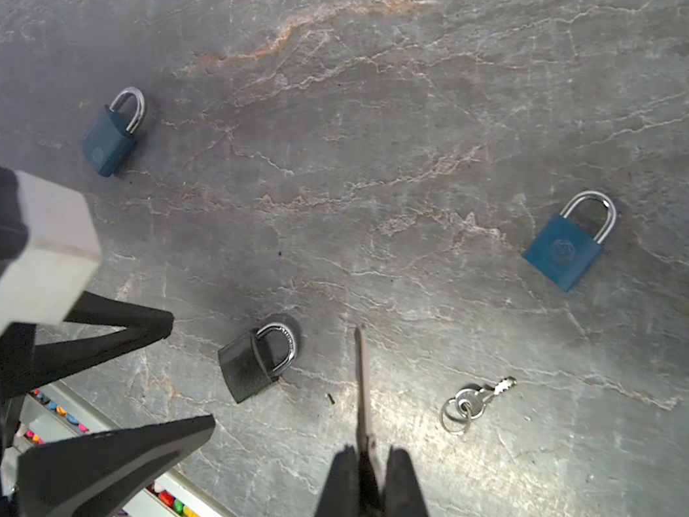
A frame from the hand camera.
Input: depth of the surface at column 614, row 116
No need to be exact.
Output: approx. 0.19 meters
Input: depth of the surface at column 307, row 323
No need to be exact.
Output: approx. 0.26 meters
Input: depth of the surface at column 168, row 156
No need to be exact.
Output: approx. 0.31 meters
